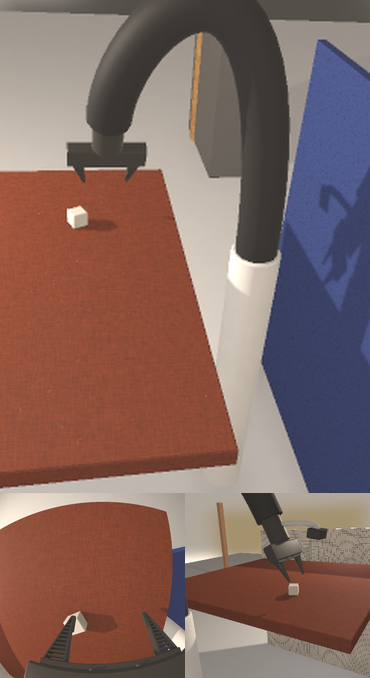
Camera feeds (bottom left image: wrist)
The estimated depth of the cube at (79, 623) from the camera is 15.5 centimeters.
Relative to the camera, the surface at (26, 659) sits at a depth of 23.4 centimeters.
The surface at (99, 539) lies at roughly 15.8 centimeters from the camera.
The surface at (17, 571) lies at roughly 18.1 centimeters from the camera.
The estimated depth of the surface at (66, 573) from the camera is 17.2 centimeters.
